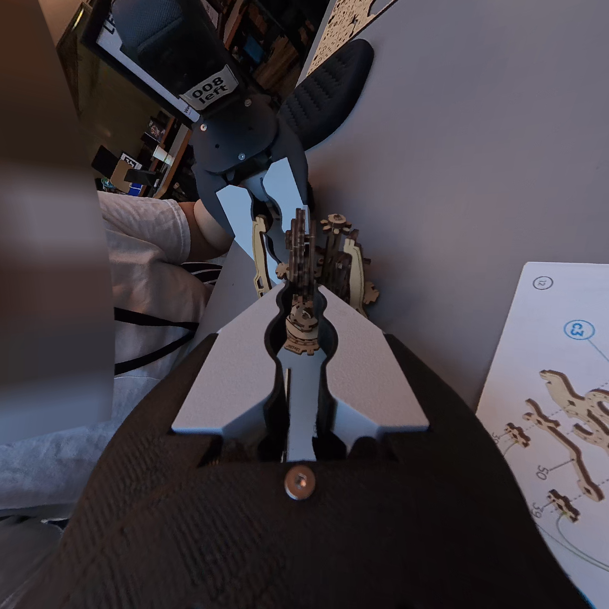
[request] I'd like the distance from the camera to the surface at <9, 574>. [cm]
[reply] I'd say 20.5 centimeters.
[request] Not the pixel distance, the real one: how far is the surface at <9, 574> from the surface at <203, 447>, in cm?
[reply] approx 31.7 centimeters
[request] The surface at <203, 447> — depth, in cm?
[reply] Looks like 6.0 centimeters.
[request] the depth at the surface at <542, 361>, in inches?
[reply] Maybe 4.1 inches.
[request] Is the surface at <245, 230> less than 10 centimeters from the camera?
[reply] No
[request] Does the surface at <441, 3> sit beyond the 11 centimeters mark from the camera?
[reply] Yes
